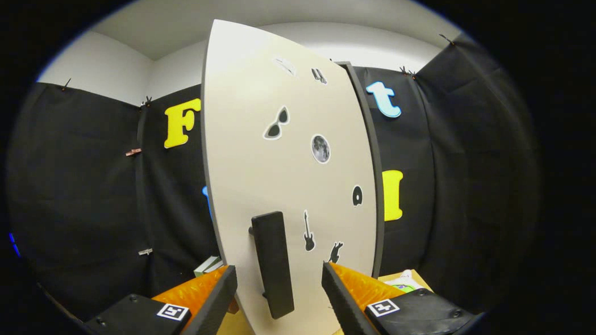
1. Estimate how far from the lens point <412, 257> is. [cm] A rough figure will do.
91
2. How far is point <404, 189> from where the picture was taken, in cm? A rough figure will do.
96
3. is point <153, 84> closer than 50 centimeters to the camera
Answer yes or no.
No
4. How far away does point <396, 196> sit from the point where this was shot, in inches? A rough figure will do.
38
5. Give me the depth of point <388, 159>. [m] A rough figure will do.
0.97
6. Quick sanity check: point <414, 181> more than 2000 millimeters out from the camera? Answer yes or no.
No
